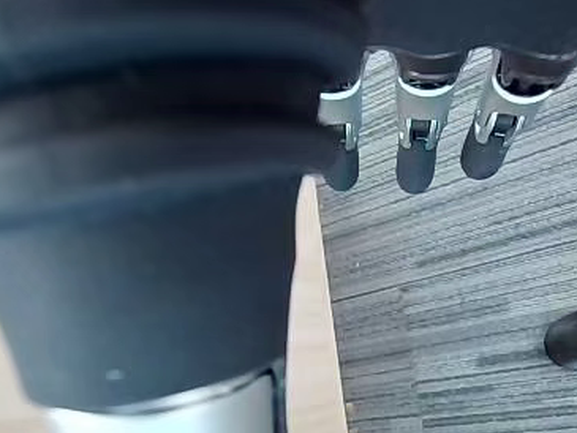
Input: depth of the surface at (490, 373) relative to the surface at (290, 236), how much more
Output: About 51.6cm.
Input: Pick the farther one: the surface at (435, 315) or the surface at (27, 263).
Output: The surface at (435, 315).
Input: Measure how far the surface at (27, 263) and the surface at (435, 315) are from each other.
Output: About 64.7cm.
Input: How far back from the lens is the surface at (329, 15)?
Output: About 5.8cm.
